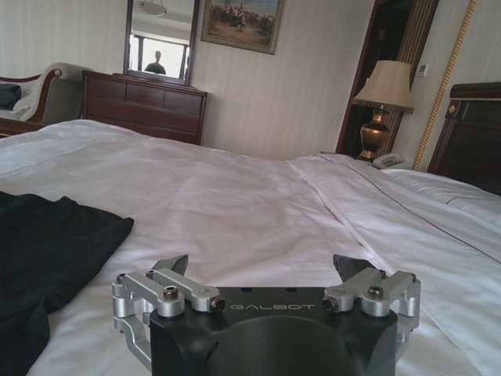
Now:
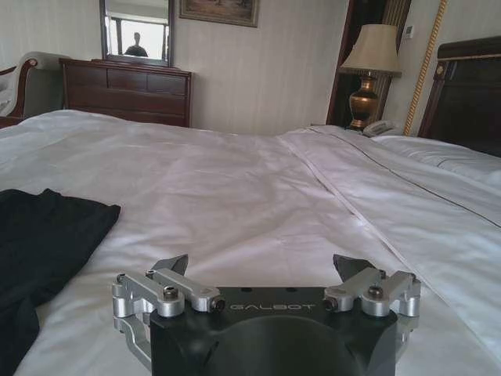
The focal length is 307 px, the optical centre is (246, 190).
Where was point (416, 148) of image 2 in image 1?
[426, 184]
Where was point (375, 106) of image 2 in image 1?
[385, 139]
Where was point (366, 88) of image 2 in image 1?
[378, 120]
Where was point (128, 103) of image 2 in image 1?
[144, 117]
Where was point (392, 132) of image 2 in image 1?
[402, 166]
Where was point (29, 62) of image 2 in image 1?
[54, 72]
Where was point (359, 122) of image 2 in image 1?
[369, 153]
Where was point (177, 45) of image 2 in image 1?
[195, 66]
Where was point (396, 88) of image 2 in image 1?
[407, 123]
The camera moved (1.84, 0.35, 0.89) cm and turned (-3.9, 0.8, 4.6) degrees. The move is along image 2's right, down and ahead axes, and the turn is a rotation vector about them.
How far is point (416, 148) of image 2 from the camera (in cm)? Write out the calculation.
Same point in image 1: (426, 184)
Lens distortion: small
Without the rotation = (426, 184) rotated by (3.9, -0.8, -4.6) degrees = (419, 149)
Parallax in x = 419 - 416 = 3 px, too small to triangulate
Depth ~ 141.5 cm
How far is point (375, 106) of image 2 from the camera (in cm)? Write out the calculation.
Same point in image 1: (385, 139)
Lens distortion: small
Without the rotation = (385, 139) rotated by (3.9, -0.8, -4.6) degrees = (376, 107)
Parallax in x = 376 - 375 = 1 px, too small to triangulate
Depth ~ 227.3 cm
